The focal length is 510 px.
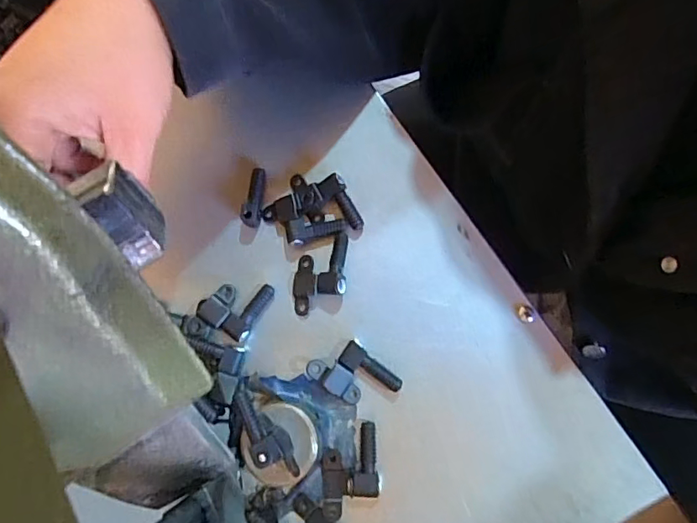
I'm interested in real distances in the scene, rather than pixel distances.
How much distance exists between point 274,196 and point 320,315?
77mm

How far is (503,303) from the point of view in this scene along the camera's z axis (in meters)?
0.291

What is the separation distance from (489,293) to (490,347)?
0.098 feet

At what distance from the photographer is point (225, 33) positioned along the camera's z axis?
0.234 m

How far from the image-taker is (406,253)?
29.9 centimetres

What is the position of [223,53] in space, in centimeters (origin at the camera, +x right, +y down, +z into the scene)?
(-6.3, -10.5, 24.4)

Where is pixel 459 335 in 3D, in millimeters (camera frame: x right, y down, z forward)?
(62, 40, 290)

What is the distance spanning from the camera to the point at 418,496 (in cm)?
27.6

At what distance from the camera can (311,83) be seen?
0.289 m

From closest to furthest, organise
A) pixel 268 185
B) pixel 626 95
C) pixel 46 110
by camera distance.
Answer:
pixel 46 110
pixel 626 95
pixel 268 185

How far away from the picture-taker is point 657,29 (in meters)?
0.207

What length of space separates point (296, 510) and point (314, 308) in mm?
106

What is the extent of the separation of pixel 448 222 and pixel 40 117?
0.212 meters

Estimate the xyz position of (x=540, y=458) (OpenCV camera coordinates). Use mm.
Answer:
(99, 101, 276)

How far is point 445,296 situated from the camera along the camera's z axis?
29.5cm

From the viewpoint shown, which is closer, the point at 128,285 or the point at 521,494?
the point at 128,285

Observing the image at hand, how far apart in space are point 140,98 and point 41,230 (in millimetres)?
146

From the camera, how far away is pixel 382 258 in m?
0.299

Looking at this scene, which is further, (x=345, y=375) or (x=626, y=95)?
(x=345, y=375)

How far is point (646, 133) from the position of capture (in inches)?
9.29

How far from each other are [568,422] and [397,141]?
18.2 centimetres

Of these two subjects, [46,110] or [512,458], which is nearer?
[46,110]

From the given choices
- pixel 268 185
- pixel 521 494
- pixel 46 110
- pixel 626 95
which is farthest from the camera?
pixel 268 185
